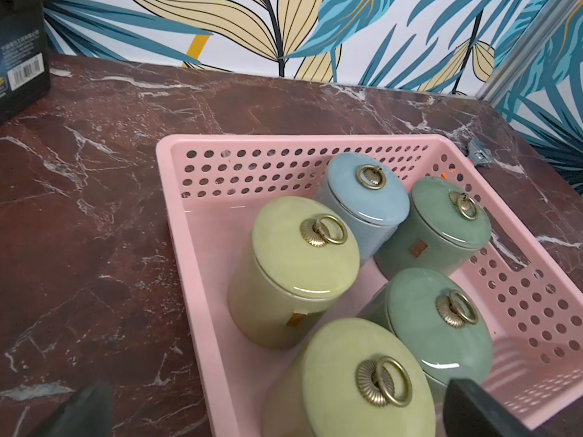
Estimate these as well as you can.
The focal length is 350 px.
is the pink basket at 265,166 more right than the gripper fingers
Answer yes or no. no
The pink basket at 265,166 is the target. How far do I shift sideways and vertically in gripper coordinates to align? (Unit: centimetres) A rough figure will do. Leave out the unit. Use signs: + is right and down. (-1, 4)
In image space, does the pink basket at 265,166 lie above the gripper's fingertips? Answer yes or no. yes
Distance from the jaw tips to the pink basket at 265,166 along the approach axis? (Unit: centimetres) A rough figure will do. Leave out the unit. 25
